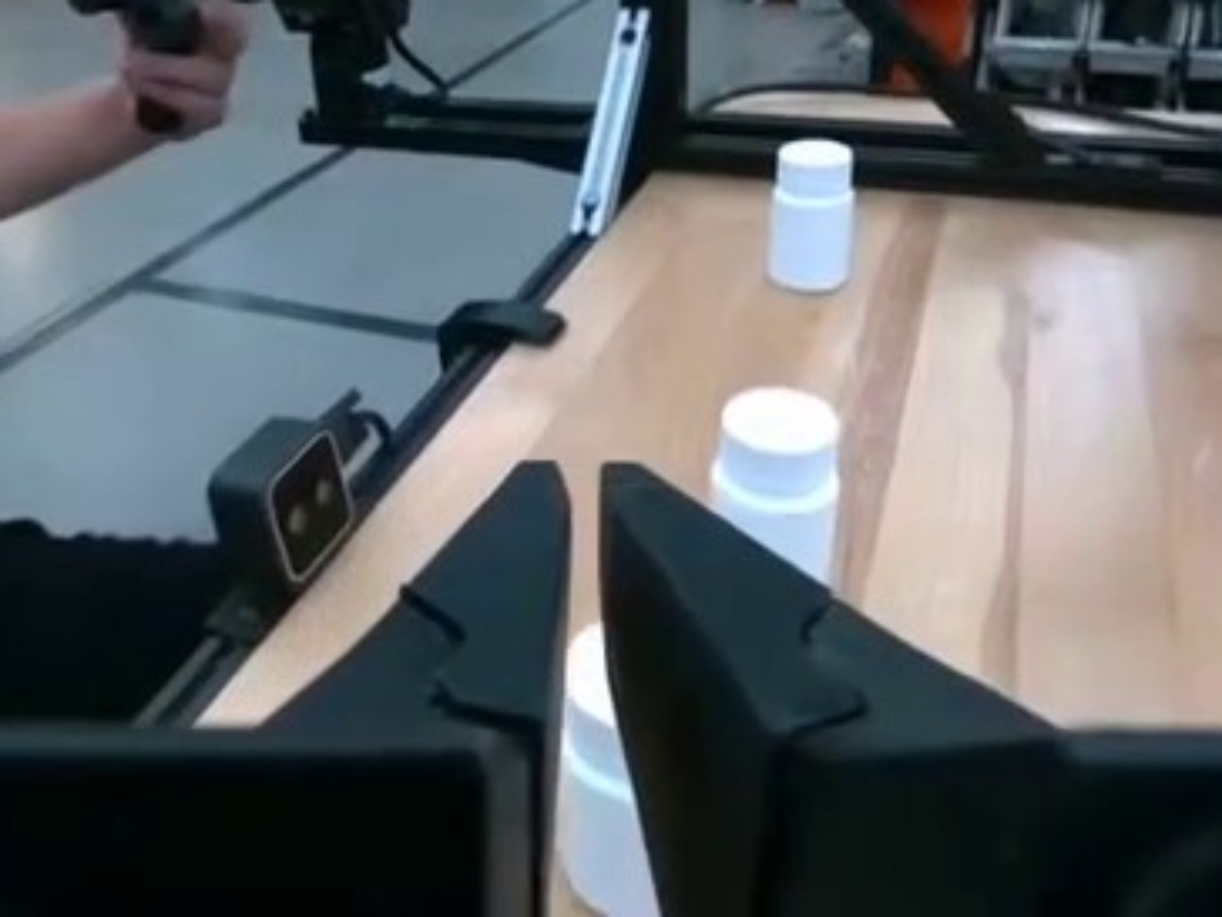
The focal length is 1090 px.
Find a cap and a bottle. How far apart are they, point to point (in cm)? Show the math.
Cap: at (780, 428), depth ≈ 33.3 cm
Bottle: at (810, 206), depth ≈ 53.5 cm
Offset in the image plane ≈ 11.6 cm
Depth offset = 53.5 - 33.3 = 20.2 cm
Total distance = √(offset in the image plane² + depth offset²) = √(11.6² + 20.2²) = 23.3 cm
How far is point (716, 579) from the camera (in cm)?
7.7
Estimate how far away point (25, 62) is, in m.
3.844
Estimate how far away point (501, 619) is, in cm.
7.1
